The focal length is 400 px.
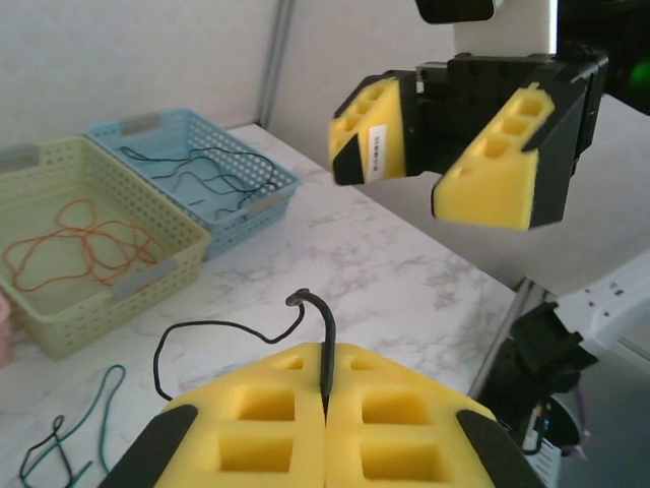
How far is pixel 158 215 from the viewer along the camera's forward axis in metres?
0.55

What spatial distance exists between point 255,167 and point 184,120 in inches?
7.00

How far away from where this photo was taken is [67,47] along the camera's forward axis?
58.0cm

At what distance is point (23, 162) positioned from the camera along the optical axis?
21.23 inches

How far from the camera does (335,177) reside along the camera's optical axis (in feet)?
0.66

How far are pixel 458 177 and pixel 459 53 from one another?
0.10 metres

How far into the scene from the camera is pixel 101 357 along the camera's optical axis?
43.0cm

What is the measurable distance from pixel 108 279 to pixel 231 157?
0.32 m

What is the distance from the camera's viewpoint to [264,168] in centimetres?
69.7

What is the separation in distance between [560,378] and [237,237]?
18.33 inches

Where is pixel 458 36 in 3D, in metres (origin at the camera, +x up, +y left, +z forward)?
(0.108, -0.071, 0.205)

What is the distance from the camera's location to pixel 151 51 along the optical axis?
0.69 metres

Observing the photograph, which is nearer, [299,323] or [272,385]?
[272,385]

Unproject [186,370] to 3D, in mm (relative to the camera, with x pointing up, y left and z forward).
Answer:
(-144, 155, 448)

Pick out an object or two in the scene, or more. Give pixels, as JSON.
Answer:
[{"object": "black cable", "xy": [326, 341]}]

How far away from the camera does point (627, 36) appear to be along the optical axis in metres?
0.23

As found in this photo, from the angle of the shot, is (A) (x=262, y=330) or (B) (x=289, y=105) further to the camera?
(B) (x=289, y=105)

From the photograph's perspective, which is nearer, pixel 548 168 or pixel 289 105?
pixel 548 168
